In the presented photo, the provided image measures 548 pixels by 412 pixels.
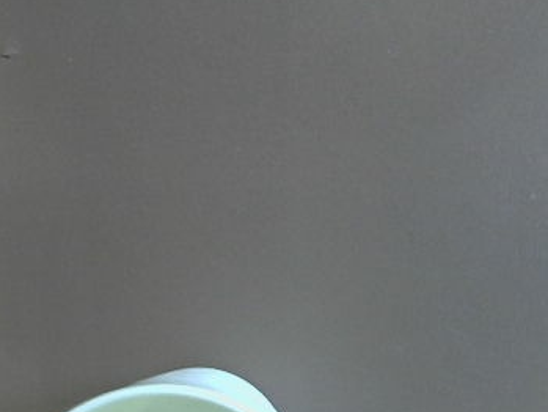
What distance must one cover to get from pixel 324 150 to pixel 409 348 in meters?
0.07

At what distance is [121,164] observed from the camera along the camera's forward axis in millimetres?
240

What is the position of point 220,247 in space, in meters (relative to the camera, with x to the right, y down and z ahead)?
(-0.018, 0.014, 0.239)

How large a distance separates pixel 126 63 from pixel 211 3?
0.04m

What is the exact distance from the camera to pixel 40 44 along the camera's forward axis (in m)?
0.24

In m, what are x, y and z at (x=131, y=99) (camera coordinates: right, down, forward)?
(-0.048, -0.036, 0.241)

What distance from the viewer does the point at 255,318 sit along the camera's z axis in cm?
23.8

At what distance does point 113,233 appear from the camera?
0.785 ft

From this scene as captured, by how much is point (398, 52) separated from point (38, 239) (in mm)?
135

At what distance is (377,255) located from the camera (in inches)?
9.42

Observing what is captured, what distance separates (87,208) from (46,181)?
16mm

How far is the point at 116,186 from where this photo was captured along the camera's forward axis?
24.0 centimetres

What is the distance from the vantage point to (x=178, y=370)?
9.32 inches

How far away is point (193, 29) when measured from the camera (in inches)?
9.54

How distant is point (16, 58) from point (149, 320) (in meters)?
0.10

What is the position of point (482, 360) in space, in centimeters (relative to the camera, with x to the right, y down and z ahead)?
(6.7, 5.0, 23.8)

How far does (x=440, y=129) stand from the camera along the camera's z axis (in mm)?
241

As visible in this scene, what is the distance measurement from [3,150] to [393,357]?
0.14m
